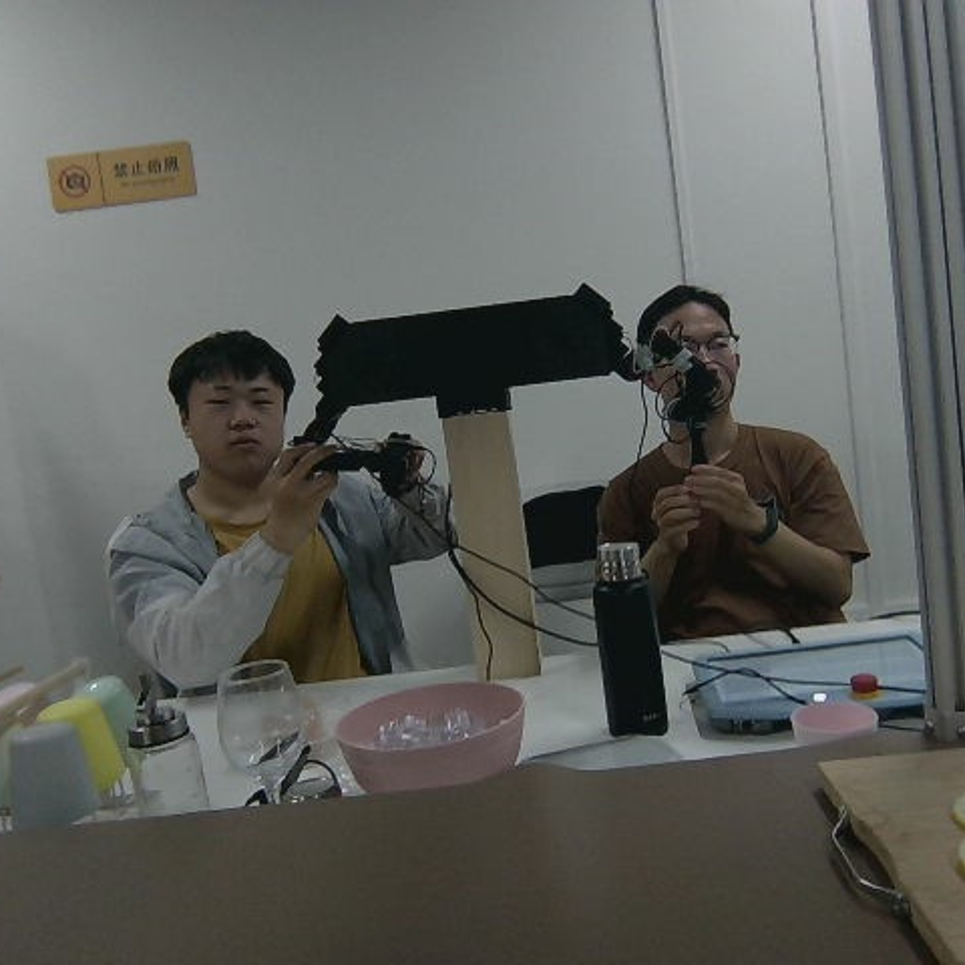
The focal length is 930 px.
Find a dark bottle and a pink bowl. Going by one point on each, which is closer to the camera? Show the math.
Dark bottle: pixel (624, 598), depth ≈ 104.7 cm
Pink bowl: pixel (481, 754), depth ≈ 88.3 cm
Comparison: 88.3 < 104.7
Closer: pink bowl
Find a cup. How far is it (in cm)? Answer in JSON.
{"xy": [51, 785], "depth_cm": 83.4}
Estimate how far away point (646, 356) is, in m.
1.354
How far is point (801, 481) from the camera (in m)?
1.680
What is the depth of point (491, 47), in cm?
254.5
